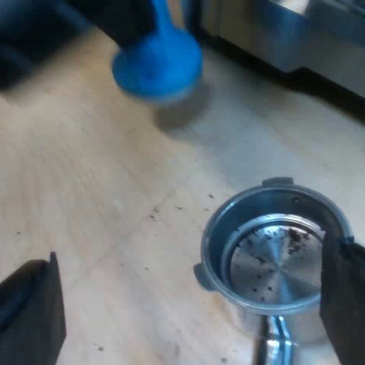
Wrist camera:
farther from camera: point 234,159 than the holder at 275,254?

Yes.

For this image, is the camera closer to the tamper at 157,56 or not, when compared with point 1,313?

No.

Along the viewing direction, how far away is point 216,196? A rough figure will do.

Around 25 cm.

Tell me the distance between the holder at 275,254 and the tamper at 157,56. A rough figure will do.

Around 12 cm.

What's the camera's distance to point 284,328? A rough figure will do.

Around 19 cm.

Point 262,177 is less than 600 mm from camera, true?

Yes.

